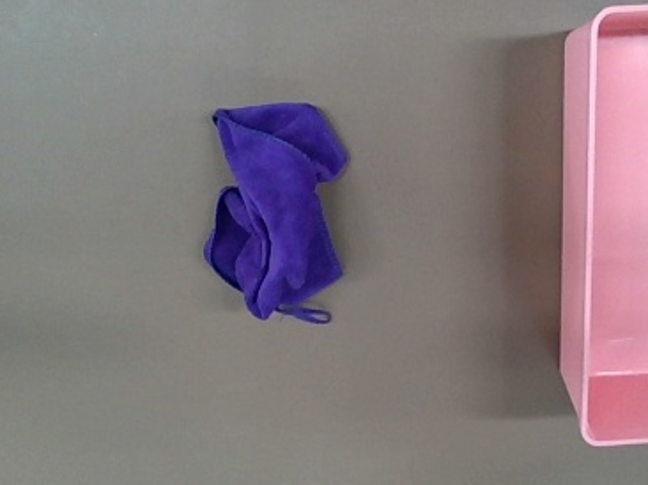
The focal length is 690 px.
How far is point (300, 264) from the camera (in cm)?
52.0
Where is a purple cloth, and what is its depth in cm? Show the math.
Pixel: (268, 245)
Endpoints: (269, 316), (283, 103)
Size in pixels = sqrt((283 - 269)^2 + (316 - 103)^2) = 213 px
Actual size ≈ 17.0 cm
Distance from the camera = focal length * actual size / size in pixels = 690 * 17.0 / 213 = 55.1 cm
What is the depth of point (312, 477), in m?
0.649
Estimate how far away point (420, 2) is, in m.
0.532
